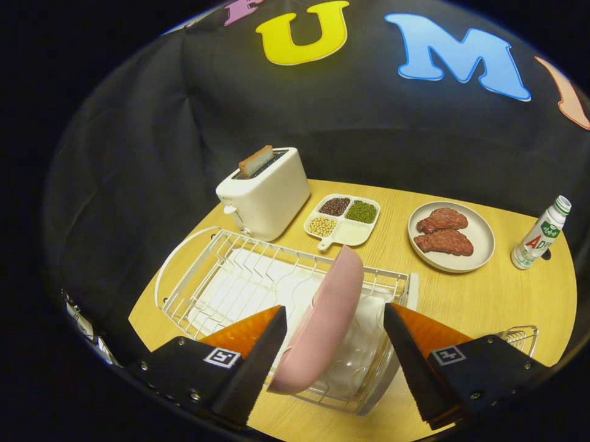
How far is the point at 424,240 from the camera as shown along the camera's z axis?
0.324 metres

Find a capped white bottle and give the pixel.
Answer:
(541, 234)

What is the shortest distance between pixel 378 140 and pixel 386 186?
164 millimetres

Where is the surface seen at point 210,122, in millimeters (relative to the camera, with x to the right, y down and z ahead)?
(-383, -469, 703)

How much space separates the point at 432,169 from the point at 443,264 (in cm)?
31.8

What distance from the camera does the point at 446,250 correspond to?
0.295 metres

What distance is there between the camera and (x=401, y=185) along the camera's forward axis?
52.0 centimetres

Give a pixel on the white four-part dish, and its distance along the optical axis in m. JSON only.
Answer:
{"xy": [350, 234], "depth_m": 0.408}

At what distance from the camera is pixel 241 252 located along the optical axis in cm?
45.3

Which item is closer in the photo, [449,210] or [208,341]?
[208,341]

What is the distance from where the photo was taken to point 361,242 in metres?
0.380

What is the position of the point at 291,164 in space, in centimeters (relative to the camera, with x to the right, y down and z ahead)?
(-1.4, -15.3, 46.1)

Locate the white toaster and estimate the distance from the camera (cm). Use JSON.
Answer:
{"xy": [265, 193], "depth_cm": 40.9}

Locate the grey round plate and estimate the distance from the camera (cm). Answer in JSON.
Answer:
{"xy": [480, 248], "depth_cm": 27.0}

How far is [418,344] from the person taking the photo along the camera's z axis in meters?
0.069

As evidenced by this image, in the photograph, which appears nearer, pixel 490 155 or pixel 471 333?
pixel 471 333

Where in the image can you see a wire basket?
(523, 336)

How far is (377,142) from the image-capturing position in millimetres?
473

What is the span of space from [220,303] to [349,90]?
64.1 centimetres

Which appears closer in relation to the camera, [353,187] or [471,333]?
[471,333]

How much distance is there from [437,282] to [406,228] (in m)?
0.157

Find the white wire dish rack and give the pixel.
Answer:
[209,270]

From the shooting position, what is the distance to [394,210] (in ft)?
1.450
